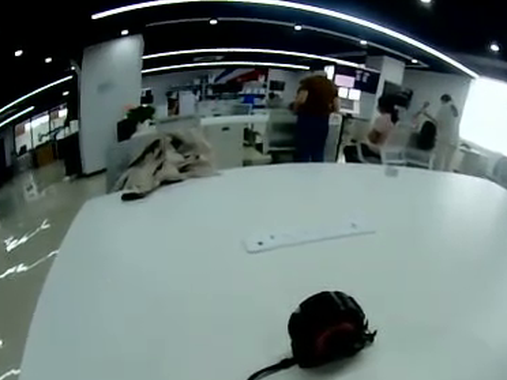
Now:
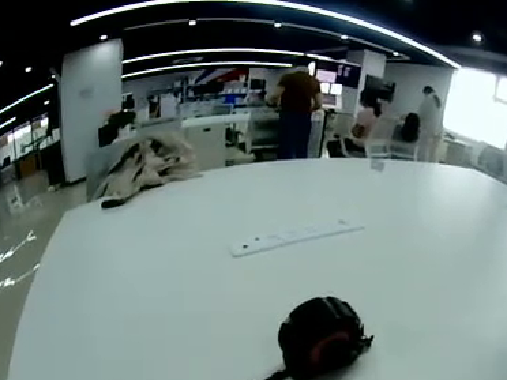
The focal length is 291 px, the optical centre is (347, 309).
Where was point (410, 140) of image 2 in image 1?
[426, 148]
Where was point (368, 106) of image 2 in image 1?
[385, 113]
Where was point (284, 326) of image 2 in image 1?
[293, 315]
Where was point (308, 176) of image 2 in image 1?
[324, 179]
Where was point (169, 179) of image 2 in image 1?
[188, 175]
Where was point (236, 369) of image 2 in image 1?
[247, 354]
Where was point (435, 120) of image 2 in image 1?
[451, 129]
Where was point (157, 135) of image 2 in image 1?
[176, 132]
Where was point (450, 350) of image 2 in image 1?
[449, 349]
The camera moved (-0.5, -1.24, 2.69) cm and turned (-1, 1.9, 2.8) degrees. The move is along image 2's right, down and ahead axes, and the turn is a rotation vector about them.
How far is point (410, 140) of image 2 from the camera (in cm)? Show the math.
In image 1: (426, 148)
Lens distortion: too large to triangulate
Depth ≈ 327.2 cm
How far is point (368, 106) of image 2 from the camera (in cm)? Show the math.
In image 1: (385, 113)
Lens distortion: too large to triangulate
Depth ≈ 278.3 cm
